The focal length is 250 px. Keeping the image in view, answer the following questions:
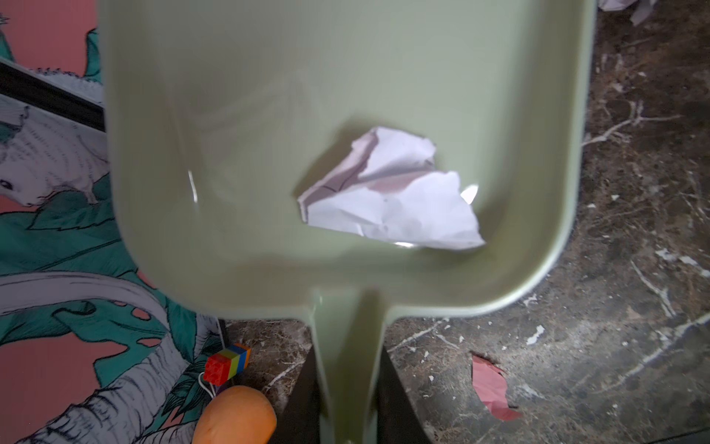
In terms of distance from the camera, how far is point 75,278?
34.6 centimetres

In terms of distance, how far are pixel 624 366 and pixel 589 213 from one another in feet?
0.593

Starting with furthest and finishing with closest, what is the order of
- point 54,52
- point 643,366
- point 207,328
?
point 207,328 > point 54,52 > point 643,366

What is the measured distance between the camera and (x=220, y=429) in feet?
1.145

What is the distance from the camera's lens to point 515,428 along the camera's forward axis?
0.333 meters

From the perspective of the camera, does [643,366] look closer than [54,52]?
Yes

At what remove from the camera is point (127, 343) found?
0.370 metres

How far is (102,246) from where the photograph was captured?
392 millimetres

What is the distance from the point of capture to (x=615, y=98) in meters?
0.345

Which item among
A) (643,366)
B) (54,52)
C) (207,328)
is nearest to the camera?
(643,366)

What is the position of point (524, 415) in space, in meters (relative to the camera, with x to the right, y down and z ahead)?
(0.235, 0.250, 0.332)

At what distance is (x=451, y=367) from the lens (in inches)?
14.22

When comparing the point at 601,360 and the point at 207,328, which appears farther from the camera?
the point at 207,328

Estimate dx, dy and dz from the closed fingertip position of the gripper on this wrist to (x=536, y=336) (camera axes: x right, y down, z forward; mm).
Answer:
(257, 104, 244)

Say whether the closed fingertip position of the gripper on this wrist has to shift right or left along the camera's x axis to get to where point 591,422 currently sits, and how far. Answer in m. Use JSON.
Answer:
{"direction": "right", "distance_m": 0.307}

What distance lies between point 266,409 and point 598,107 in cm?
63.9

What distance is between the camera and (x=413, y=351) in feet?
1.238

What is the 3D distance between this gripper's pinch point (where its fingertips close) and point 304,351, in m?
0.376

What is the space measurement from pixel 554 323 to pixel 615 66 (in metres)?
0.347

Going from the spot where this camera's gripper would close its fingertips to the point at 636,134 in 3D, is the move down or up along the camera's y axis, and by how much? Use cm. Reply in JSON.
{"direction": "up", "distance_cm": 15.2}

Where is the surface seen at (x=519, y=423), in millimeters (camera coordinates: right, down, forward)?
(229, 260, 332)

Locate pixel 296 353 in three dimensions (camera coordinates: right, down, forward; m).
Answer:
(-0.088, 0.222, 0.427)

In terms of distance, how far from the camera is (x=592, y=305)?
0.326m

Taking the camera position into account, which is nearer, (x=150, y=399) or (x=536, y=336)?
(x=536, y=336)

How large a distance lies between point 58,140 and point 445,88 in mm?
593

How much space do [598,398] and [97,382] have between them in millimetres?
643

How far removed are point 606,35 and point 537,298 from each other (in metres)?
0.366
